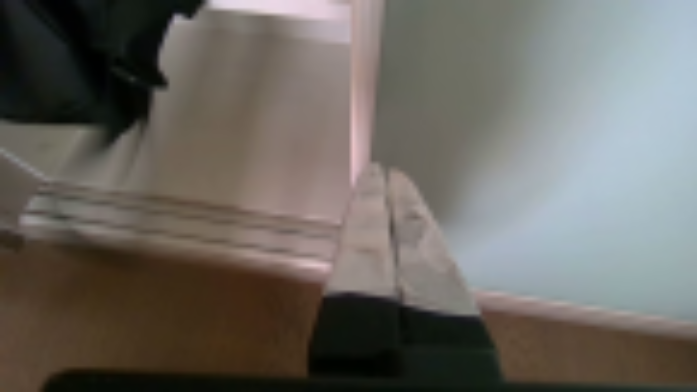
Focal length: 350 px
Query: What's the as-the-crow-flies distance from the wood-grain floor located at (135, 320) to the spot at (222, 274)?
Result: The estimated distance from the spot at (222, 274) to the wood-grain floor located at (135, 320) is 15.4 centimetres.
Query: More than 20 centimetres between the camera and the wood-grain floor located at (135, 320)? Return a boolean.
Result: true
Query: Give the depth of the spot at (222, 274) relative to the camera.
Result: The distance between the lens and the spot at (222, 274) is 61.1 centimetres.
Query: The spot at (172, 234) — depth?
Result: The distance between the camera and the spot at (172, 234) comes out to 57.9 centimetres.
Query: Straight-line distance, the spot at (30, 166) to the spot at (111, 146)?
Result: The spot at (30, 166) and the spot at (111, 146) sit about 12.0 centimetres from each other.
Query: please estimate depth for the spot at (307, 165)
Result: The spot at (307, 165) lies at roughly 63.0 centimetres from the camera.
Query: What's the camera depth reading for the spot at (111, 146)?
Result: Relative to the camera, the spot at (111, 146) sits at a depth of 63.4 centimetres.
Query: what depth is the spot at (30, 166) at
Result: The range from the camera to the spot at (30, 166) is 57.0 centimetres.
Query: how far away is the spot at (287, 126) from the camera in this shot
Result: In camera coordinates, the spot at (287, 126) has a depth of 66.3 centimetres.
